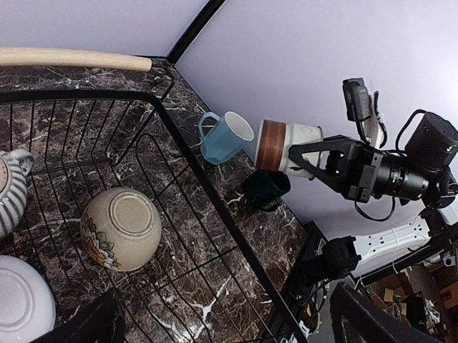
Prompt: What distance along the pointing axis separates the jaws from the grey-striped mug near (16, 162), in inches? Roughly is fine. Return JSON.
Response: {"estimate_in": 5}

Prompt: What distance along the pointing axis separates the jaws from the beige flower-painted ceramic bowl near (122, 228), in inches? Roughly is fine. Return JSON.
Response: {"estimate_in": 6}

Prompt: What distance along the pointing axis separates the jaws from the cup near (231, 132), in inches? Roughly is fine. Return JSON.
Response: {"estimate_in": 16}

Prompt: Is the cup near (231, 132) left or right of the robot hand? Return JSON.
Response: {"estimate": "right"}

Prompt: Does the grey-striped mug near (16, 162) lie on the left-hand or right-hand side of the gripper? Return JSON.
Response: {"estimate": "left"}

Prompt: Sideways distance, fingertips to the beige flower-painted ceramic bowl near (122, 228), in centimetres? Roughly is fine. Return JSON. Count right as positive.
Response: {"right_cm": -12}

